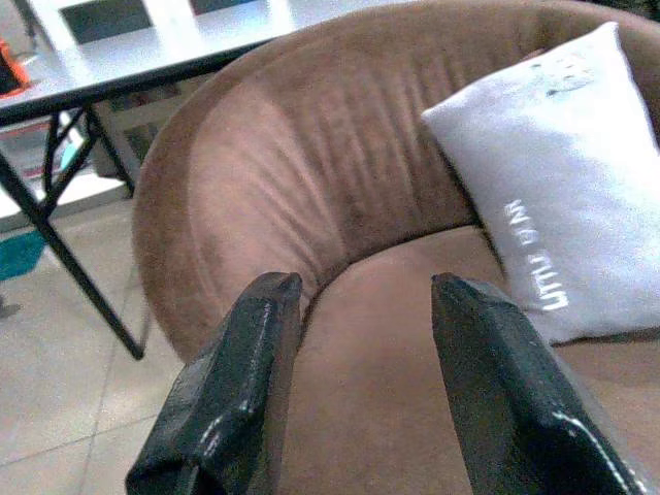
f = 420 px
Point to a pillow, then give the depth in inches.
<561, 187>, 19.6 in
